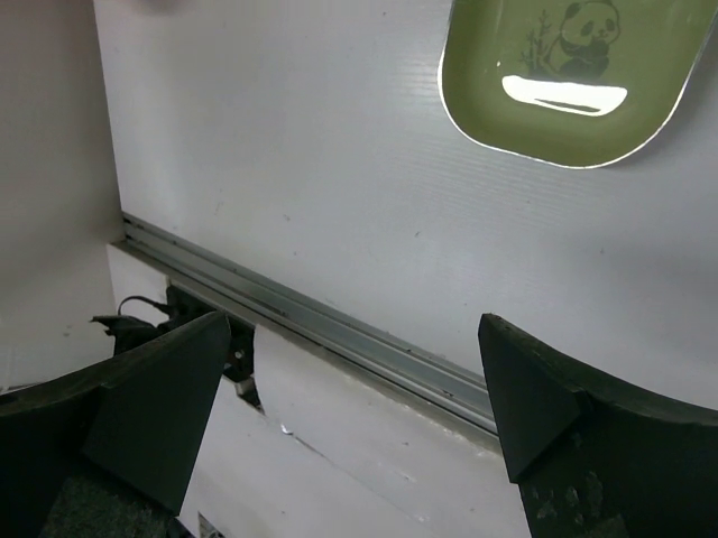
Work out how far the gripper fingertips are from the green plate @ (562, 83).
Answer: Around 23.3 centimeters, I'd say.
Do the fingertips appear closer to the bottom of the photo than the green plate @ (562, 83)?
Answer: Yes.
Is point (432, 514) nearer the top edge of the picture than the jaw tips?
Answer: No.
